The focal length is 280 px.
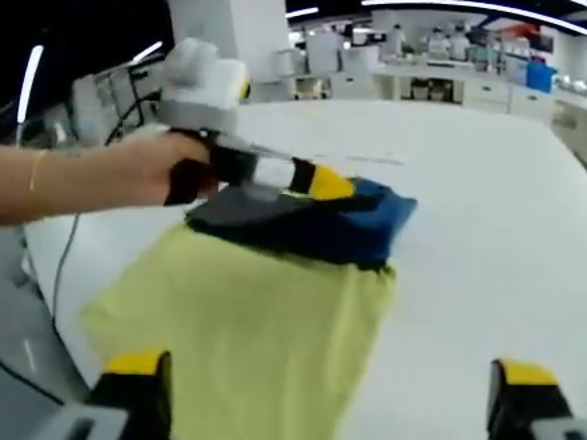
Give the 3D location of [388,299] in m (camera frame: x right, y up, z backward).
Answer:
(0.087, -0.075, -0.244)

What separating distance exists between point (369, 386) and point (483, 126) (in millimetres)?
766

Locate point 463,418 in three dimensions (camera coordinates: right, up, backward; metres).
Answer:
(0.118, -0.145, -0.136)

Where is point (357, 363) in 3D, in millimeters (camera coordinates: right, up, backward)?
(49, -115, -199)

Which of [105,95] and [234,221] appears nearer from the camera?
[234,221]

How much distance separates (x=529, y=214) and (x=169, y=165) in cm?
45.1

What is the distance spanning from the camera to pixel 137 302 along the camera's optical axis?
0.308 metres

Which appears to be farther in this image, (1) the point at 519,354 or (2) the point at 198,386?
(2) the point at 198,386

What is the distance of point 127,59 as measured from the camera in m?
4.046

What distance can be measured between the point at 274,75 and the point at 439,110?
235.8 centimetres

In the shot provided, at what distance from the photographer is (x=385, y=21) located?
14.383 ft

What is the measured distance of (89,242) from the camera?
1.558ft

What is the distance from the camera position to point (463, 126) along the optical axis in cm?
63.9

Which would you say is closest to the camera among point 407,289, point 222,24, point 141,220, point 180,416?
point 180,416

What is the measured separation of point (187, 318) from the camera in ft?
0.902

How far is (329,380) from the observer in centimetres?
19.3

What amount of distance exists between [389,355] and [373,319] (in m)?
0.038

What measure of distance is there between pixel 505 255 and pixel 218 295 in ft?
1.069

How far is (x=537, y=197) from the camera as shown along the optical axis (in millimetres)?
332

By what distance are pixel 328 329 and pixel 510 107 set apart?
2.380m

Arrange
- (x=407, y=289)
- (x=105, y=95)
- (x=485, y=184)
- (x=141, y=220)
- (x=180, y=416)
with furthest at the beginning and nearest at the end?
(x=105, y=95), (x=141, y=220), (x=485, y=184), (x=407, y=289), (x=180, y=416)

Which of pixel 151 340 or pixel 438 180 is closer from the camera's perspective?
pixel 151 340

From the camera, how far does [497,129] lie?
1.997 ft
